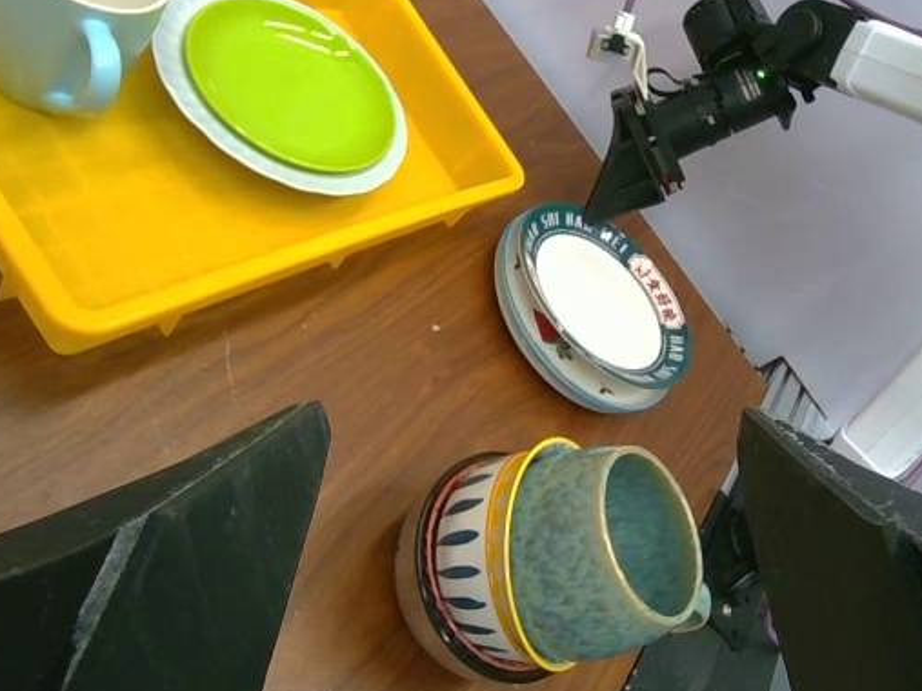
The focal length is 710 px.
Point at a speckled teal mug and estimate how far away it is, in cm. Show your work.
Position in the image: (606, 551)
Edges: (583, 450), (623, 652)
Apparent size = sqrt((623 - 583)**2 + (652 - 450)**2) = 206 px
Real size ~ 9.8 cm
Depth = focal length * real size / apparent size = 710 * 9.8 / 206 = 33.8 cm
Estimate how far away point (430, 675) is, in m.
0.413
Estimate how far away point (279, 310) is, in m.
0.458
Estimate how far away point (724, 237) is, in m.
0.871
